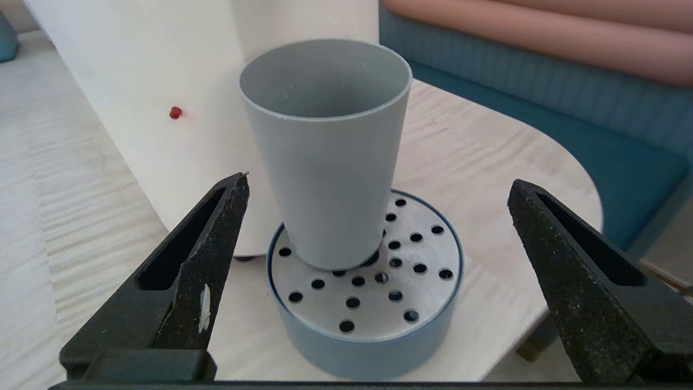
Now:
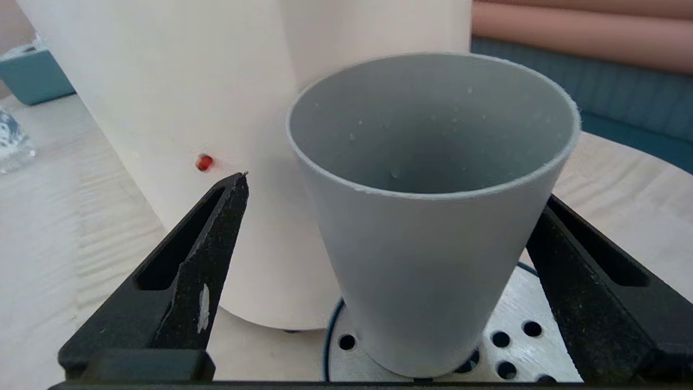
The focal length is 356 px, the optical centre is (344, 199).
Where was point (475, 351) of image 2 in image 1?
[376, 251]
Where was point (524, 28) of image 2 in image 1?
[460, 18]
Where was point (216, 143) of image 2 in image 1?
[183, 97]
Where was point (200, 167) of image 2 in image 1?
[173, 116]
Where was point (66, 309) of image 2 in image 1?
[36, 256]
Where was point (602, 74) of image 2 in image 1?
[524, 63]
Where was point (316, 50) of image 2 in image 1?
[256, 32]
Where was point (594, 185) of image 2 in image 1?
[487, 149]
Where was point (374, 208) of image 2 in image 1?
[286, 124]
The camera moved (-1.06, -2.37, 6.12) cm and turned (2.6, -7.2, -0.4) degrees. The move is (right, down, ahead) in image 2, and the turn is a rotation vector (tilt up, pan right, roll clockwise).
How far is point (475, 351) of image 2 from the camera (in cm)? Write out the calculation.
Same point in image 1: (376, 251)
Lens distortion: small
With the camera's turn undone = (376, 251) rotated by (-2.6, 7.2, 0.4) degrees = (422, 269)
Parallax in y = 269 - 351 = -82 px
Pixels from centre = 269 - 199 = 70 px
Depth = (focal length * move down - pixels from centre * move ahead) / parallax = (356 * (-2.37) - 70 * 6.12) / (-82) = (-843.72 - 428.4) / (-82) = -1272.12 / (-82) = 15.5 cm
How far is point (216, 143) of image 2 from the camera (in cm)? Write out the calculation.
Same point in image 1: (183, 97)
Lens distortion: small
With the camera's turn undone = (183, 97) rotated by (-2.6, 7.2, 0.4) degrees = (236, 118)
Parallax in y = 118 - 143 = -25 px
Pixels from centre = 118 - 199 = -81 px
Depth = (focal length * move down - pixels from centre * move ahead) / parallax = (356 * (-2.37) - (-81) * 6.12) / (-25) = (-843.72 - (-495.72)) / (-25) = -348 / (-25) = 13.9 cm
